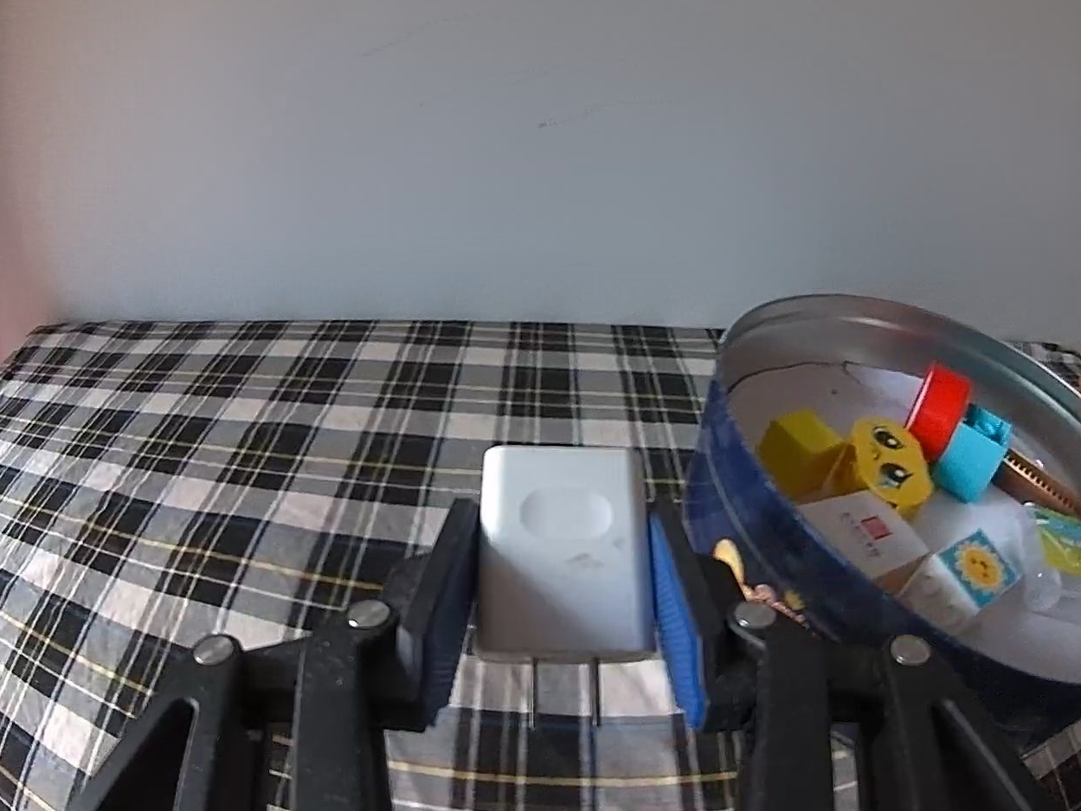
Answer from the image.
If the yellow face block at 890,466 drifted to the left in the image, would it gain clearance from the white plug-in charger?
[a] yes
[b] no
b
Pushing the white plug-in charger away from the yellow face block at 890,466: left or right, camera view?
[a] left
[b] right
a
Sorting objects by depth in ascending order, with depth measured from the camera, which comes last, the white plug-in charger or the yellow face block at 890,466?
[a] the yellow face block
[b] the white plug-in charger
a
